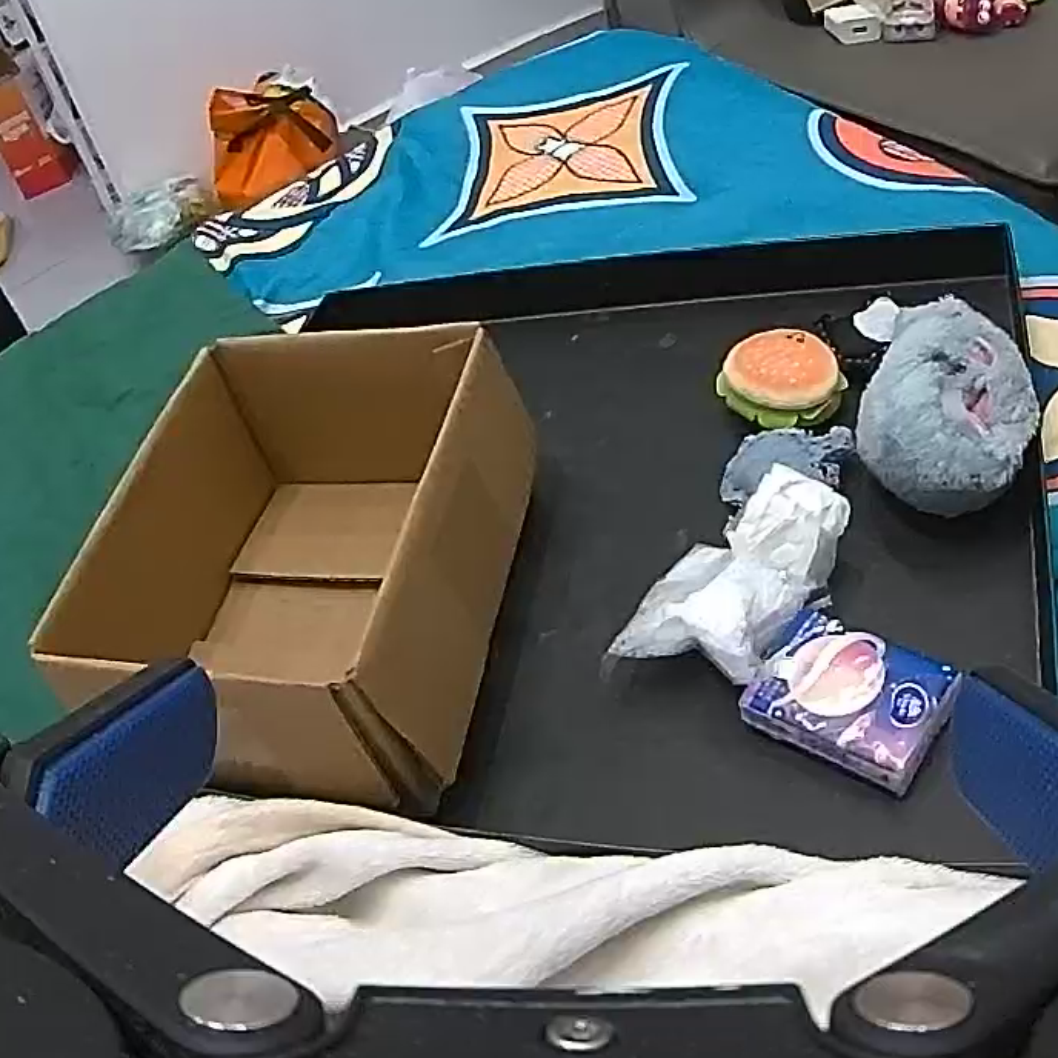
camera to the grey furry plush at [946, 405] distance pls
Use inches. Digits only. 18.3
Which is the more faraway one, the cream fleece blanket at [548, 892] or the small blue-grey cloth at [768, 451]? small blue-grey cloth
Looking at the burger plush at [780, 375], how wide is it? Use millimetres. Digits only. 62
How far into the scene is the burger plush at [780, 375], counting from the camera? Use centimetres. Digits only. 54.2
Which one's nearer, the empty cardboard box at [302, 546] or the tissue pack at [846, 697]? tissue pack
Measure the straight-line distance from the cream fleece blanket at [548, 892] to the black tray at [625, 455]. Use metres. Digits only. 0.258
